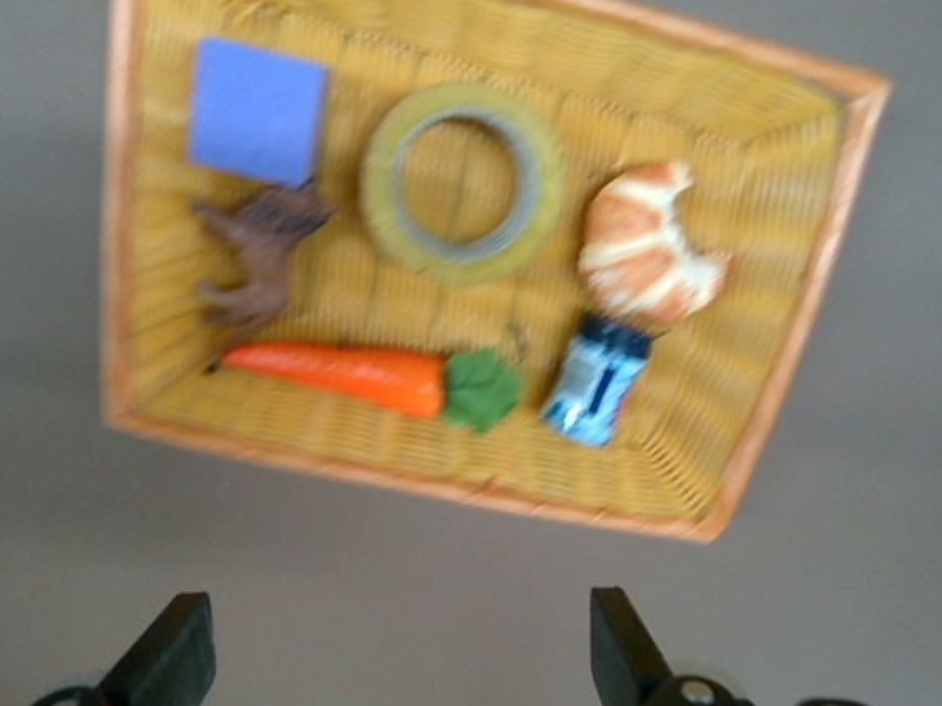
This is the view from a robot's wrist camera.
**Would the gripper have to move left or right to meet the tape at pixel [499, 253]? Use a full sentence.**
Aligning the TCP with the tape requires a shift to the right.

**Horizontal and vertical move so the jaws point at the croissant at pixel [638, 266] in millimetres? A rough figure will do. Use a full sentence.**
To aim the arm at the croissant at pixel [638, 266], jog it 124 mm to the right and 92 mm up.

**How far does the TCP still need to travel forward to reach the level of the woven basket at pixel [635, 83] in millimetres? A rough figure will do. Use a full sentence.**
In the gripper's forward direction, the gap from the tips to the woven basket measures 216 mm.

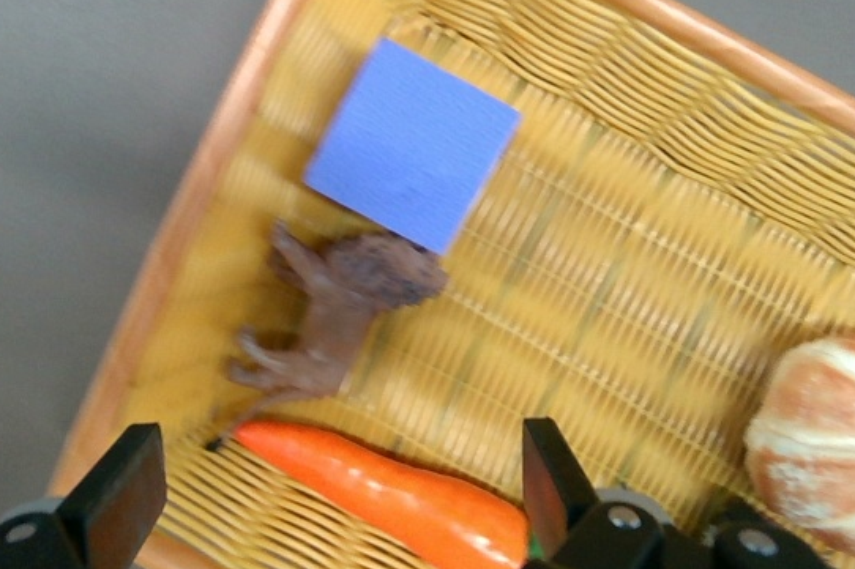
**Would the gripper have to move left or right to meet the croissant? Use a full sentence.**
Aligning the TCP with the croissant requires a shift to the right.

**Horizontal and vertical move so the jaws point at the woven basket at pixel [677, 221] in millimetres? A rough figure will do. Use a full sentence.**
To aim the arm at the woven basket, jog it 150 mm to the right and 39 mm up.

**How far does the TCP still need to travel forward to reach the level of the croissant in millimetres? A rough figure will do. Use a full sentence.**
In the gripper's forward direction, the gap from the tips to the croissant measures 82 mm.

